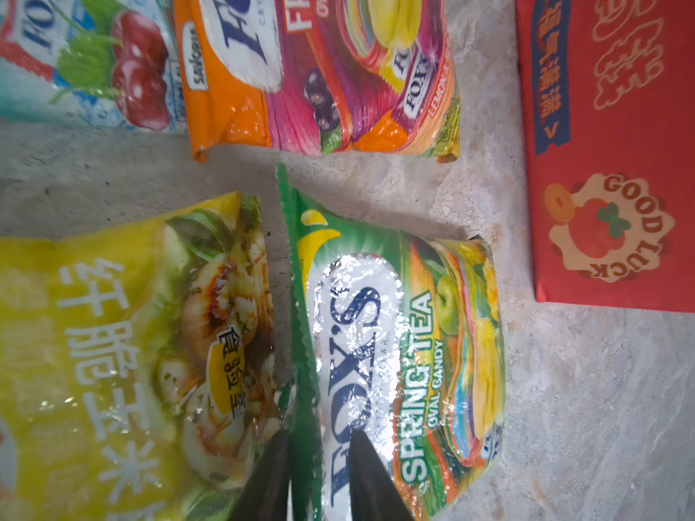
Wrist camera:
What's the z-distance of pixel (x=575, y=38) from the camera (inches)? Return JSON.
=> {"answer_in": 7.4}
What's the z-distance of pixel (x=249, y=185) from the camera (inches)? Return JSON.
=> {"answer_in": 5.6}
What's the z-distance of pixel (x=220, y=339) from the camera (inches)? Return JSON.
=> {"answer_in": 3.9}
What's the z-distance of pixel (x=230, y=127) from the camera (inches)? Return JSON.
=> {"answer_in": 4.2}
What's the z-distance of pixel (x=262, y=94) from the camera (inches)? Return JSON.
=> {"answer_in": 4.4}
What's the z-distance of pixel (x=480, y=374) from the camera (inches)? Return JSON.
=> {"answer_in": 5.9}
